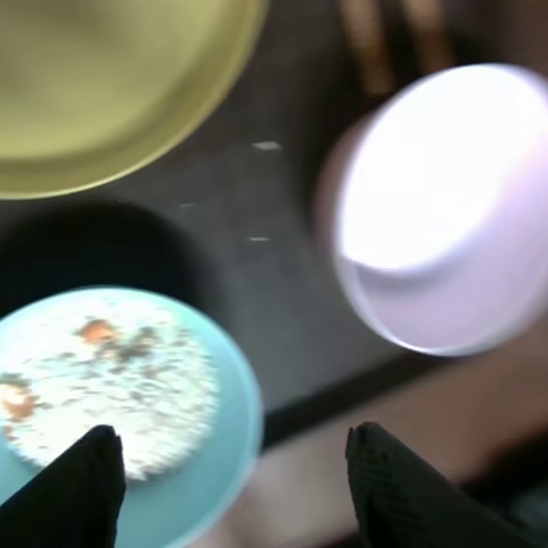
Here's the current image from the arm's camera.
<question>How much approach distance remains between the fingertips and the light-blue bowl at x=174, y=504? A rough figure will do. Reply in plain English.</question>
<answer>Looking down the gripper's axis, the fingertips are behind the light-blue bowl at x=174, y=504 by 80 millimetres.</answer>
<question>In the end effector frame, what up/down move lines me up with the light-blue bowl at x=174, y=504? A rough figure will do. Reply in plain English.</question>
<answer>In the tool frame, the up-or-down offset from the tool line to the light-blue bowl at x=174, y=504 is 115 millimetres down.</answer>
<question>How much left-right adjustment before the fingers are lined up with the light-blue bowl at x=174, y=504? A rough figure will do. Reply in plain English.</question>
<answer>The arm's lateral step to align the jaws with the light-blue bowl at x=174, y=504 is 24 millimetres to the left.</answer>
